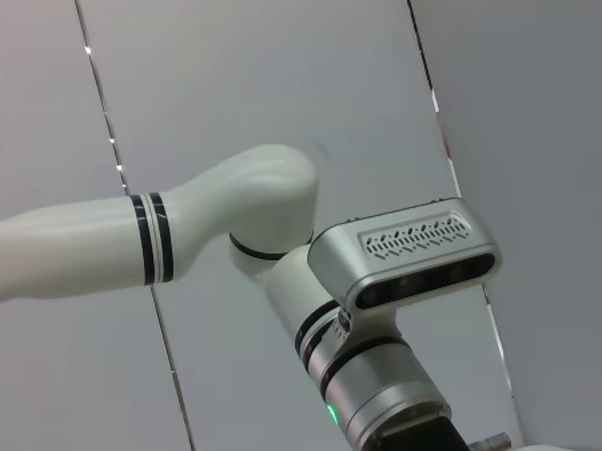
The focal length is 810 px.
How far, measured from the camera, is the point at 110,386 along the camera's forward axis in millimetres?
888

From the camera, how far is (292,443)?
0.93 metres

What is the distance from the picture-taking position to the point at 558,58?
0.83 meters

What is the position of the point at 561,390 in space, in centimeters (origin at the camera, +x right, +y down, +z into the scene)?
(30.1, 19.1, 91.6)

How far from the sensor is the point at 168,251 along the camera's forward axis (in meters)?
0.50

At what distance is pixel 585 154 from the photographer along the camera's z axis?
32.14 inches

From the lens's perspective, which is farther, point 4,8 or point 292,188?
point 4,8

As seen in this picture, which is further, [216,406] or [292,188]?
[216,406]

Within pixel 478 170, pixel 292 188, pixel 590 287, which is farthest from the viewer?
pixel 478 170

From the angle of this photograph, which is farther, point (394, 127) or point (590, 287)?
point (394, 127)

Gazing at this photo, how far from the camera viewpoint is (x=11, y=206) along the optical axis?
0.89m

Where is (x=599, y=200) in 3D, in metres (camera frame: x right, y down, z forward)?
(0.304, -0.025, 0.808)

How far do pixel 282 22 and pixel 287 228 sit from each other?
551 millimetres

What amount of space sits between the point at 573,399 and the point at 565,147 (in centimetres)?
28.7

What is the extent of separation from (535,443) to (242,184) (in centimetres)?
64.6

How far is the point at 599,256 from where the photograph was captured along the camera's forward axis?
32.31 inches

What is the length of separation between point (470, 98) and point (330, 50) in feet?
0.61

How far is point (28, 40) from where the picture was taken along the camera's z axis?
918 mm

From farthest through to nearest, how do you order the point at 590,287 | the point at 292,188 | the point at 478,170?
the point at 478,170 > the point at 590,287 > the point at 292,188

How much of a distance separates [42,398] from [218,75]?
414 mm

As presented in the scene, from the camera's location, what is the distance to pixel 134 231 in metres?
0.49

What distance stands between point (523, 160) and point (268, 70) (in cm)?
32.6

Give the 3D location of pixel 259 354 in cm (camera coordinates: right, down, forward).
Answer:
(-4.8, 15.0, 93.8)
